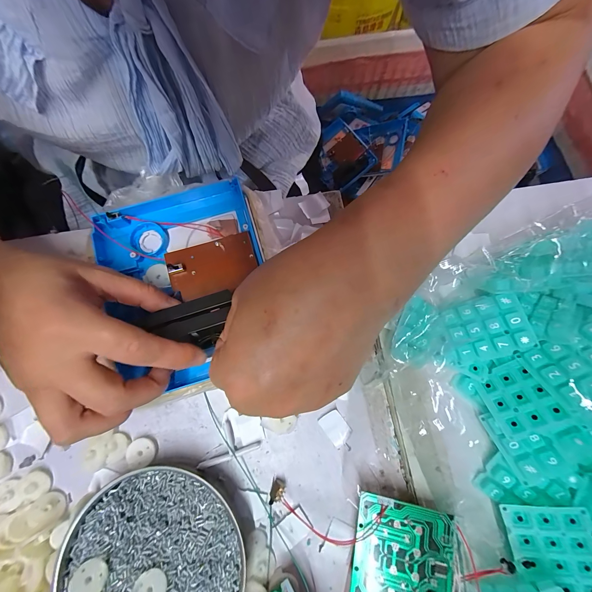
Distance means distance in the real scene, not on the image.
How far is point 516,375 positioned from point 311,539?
0.694ft

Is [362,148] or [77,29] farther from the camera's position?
[362,148]

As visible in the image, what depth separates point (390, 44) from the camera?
0.737 m

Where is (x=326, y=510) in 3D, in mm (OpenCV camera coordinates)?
(25, 180, 224)

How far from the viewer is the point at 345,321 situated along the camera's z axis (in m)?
0.118

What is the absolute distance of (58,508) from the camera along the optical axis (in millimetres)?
221

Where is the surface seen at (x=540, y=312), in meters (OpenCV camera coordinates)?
(0.195, 0.013, 0.214)

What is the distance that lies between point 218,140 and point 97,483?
1.018ft

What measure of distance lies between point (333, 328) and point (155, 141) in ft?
0.709

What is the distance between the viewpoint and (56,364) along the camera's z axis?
0.496 feet

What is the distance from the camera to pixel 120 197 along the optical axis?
0.245m

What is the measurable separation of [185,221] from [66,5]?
13.6cm

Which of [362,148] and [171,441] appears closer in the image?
[171,441]

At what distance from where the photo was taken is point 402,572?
0.194 meters

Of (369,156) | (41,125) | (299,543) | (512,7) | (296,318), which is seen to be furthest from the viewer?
(369,156)

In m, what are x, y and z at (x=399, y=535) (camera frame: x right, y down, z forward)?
(0.077, 0.178, 0.200)

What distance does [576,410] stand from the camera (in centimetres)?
18.1

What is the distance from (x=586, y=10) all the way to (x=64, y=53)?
301 millimetres

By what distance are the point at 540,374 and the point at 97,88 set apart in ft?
1.237

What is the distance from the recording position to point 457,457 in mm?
228

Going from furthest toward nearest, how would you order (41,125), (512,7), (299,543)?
(299,543)
(41,125)
(512,7)

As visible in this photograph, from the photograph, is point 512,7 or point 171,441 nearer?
point 512,7

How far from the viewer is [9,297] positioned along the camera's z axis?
0.493 feet
